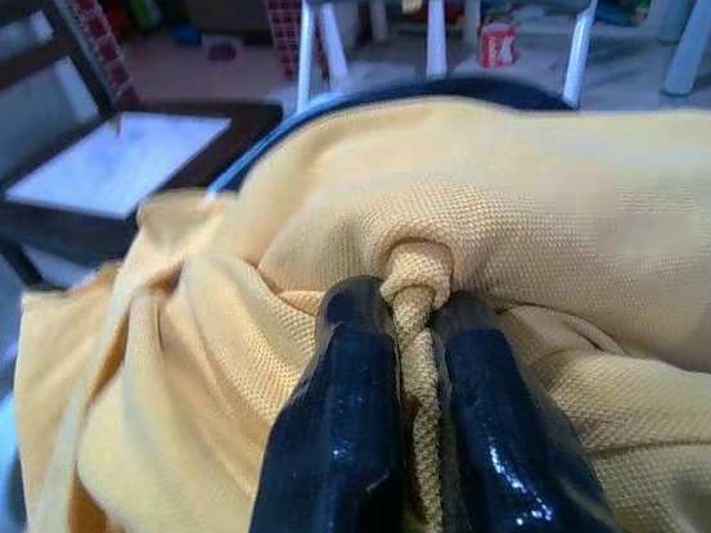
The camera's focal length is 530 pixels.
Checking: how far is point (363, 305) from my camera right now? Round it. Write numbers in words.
Three inches.
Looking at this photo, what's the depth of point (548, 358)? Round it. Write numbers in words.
Four inches.
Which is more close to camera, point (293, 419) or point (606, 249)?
Point (293, 419).
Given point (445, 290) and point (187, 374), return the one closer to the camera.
Point (445, 290).
